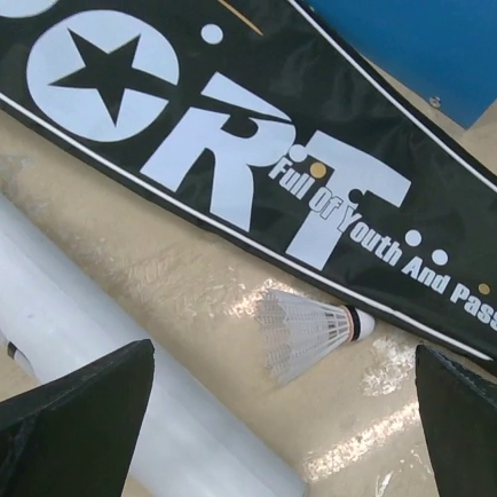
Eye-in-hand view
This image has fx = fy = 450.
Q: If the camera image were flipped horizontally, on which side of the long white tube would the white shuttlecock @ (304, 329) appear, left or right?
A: left
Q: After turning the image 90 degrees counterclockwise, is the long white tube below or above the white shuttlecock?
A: below
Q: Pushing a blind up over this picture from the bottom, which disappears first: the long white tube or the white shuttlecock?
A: the long white tube
